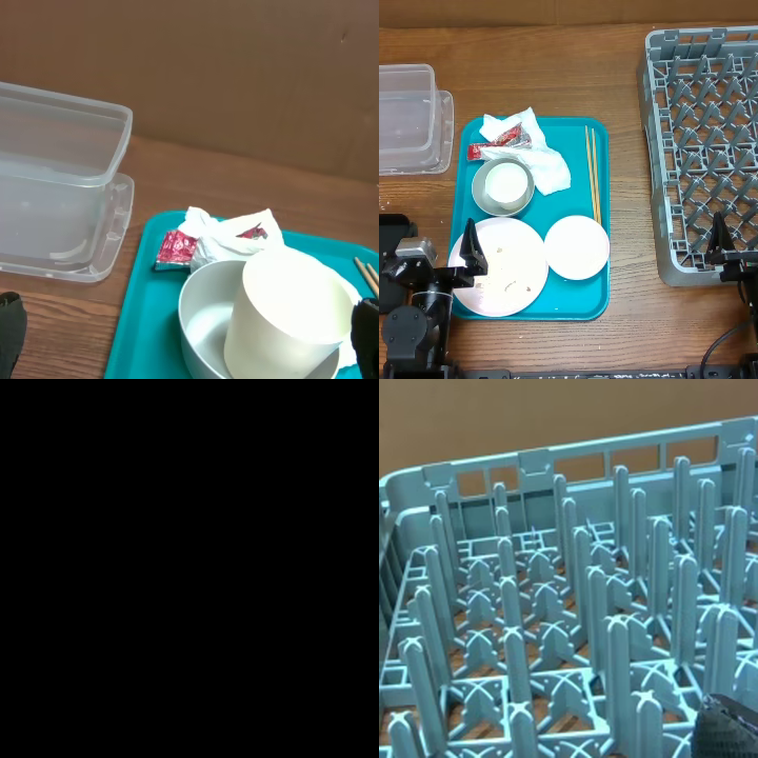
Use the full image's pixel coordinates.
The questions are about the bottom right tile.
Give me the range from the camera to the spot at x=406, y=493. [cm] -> 47.5 centimetres
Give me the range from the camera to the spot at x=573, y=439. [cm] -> 59.1 centimetres
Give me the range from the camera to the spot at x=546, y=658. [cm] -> 37.4 centimetres
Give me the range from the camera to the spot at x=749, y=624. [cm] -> 39.5 centimetres
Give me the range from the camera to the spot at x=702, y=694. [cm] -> 32.8 centimetres
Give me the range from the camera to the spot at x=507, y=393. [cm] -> 55.5 centimetres
